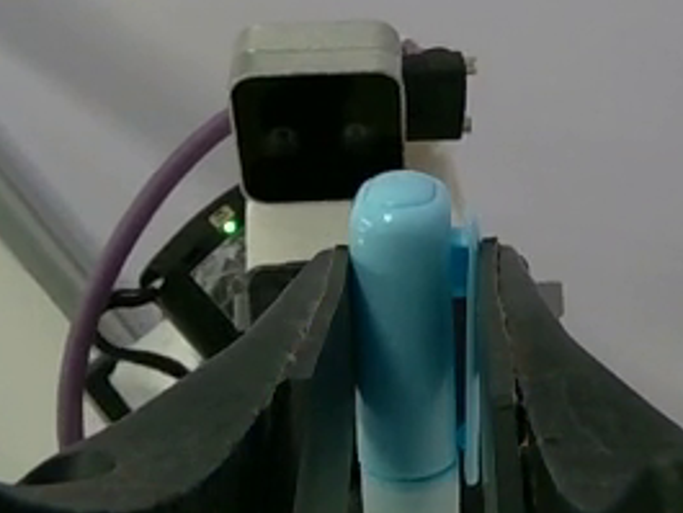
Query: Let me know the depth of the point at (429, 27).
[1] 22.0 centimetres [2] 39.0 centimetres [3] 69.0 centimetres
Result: [3] 69.0 centimetres
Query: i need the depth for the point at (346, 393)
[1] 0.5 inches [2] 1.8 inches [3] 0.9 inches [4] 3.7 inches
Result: [4] 3.7 inches
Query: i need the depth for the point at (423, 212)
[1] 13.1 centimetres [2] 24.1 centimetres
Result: [1] 13.1 centimetres
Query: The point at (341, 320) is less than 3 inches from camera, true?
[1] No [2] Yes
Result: [1] No
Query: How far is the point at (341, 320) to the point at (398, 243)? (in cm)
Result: 1.7 centimetres
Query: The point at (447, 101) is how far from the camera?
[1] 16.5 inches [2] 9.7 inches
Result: [2] 9.7 inches
